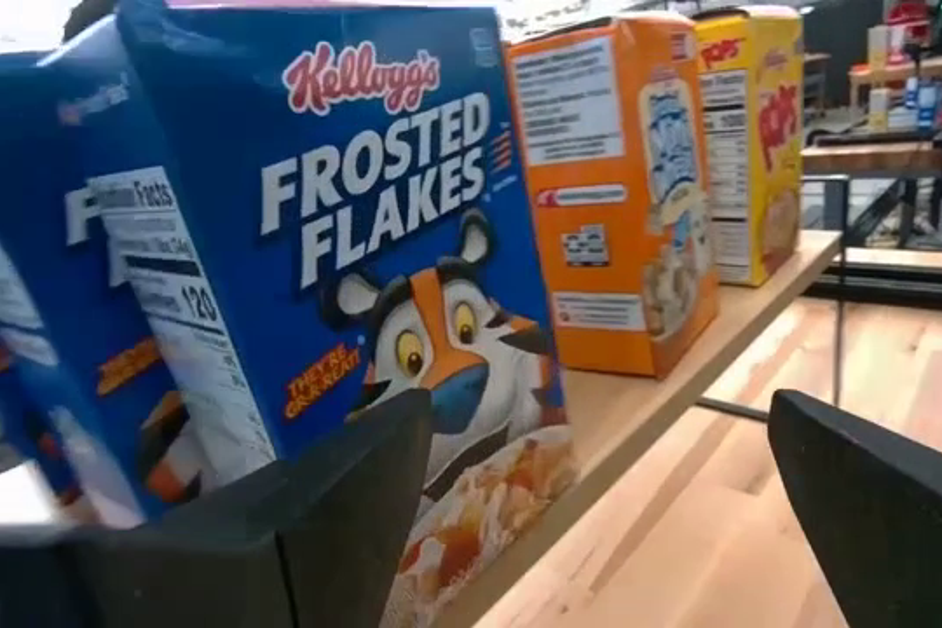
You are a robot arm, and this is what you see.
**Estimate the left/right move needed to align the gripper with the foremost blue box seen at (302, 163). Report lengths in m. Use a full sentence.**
Measured left/right from the fingertips, the foremost blue box seen at (302, 163) sits 0.053 metres left.

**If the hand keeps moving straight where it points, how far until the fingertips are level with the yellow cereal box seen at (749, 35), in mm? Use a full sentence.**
In the gripper's forward direction, the gap from the tips to the yellow cereal box seen at (749, 35) measures 169 millimetres.

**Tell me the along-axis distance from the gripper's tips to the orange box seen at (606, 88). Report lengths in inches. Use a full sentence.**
Ignoring sideways offset, the orange box seen at (606, 88) is ahead of the fingertips along the gripper's pointing direction by 3.6 inches.

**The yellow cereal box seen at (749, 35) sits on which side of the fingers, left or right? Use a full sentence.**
Relative to the gripper, the yellow cereal box seen at (749, 35) is on the right.

